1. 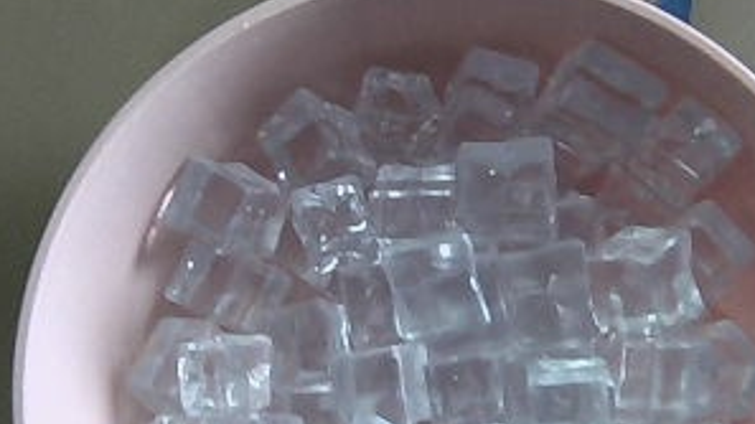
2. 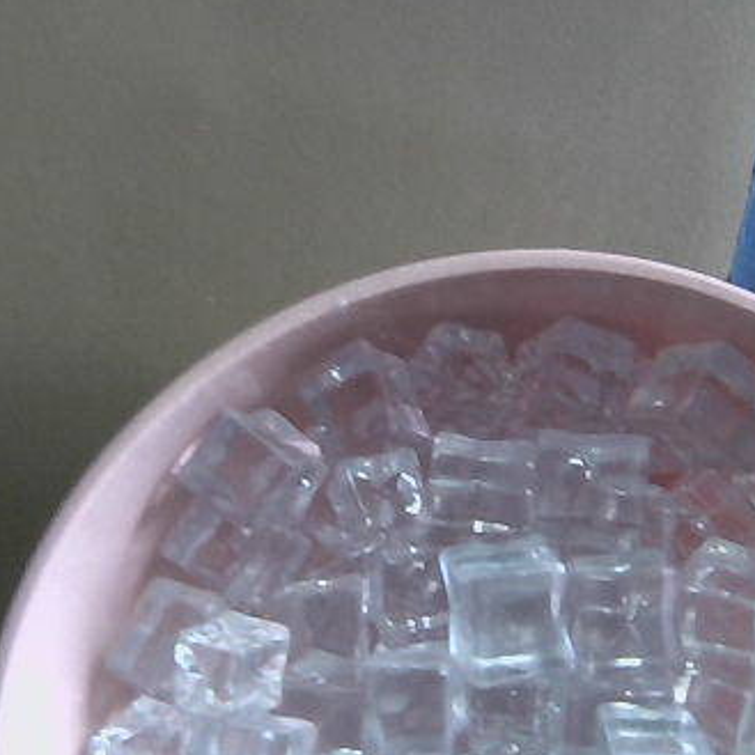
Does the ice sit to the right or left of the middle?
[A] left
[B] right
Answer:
[A]
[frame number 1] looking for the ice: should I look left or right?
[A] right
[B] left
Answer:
[B]
